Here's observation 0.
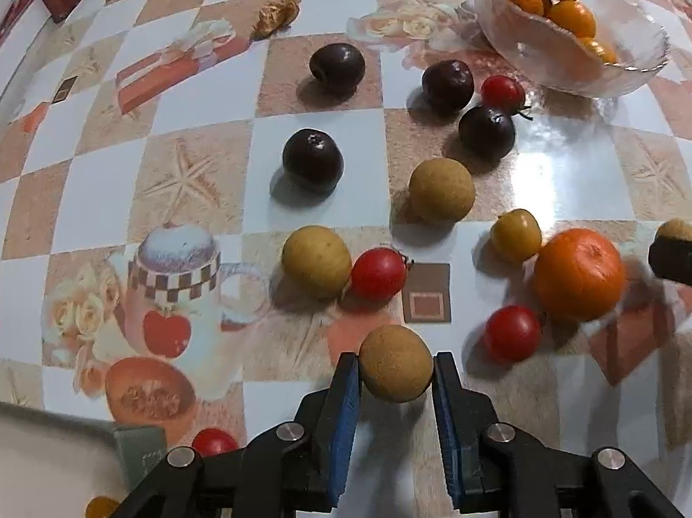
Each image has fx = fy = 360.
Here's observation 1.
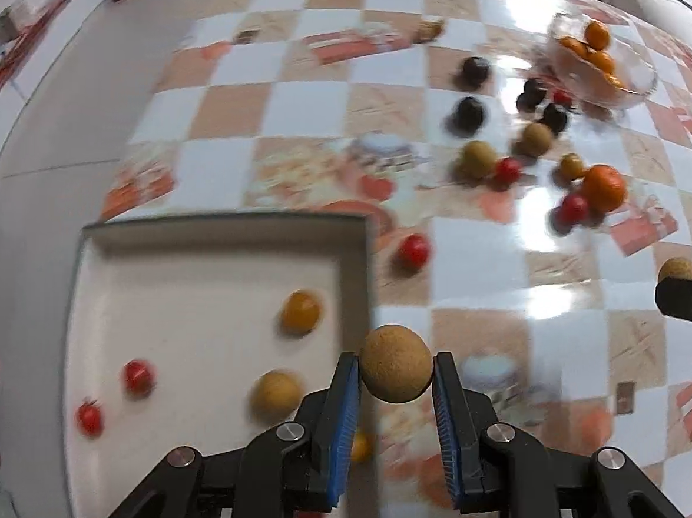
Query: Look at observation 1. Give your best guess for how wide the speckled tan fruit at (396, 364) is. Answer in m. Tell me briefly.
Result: Just about 0.023 m.
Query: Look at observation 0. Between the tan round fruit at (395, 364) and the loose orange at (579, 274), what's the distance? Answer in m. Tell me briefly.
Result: Close to 0.074 m.
